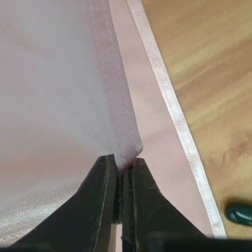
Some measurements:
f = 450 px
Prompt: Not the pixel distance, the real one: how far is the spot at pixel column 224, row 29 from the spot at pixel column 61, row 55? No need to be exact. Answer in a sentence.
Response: My estimate is 10 centimetres.

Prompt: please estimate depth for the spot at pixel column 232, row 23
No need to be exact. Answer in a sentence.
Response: It's roughly 28 centimetres from the lens.

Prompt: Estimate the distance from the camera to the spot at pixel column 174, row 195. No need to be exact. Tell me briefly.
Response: Approximately 30 centimetres.

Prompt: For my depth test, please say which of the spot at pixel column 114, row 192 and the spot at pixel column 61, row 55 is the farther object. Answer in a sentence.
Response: It would be the spot at pixel column 61, row 55.

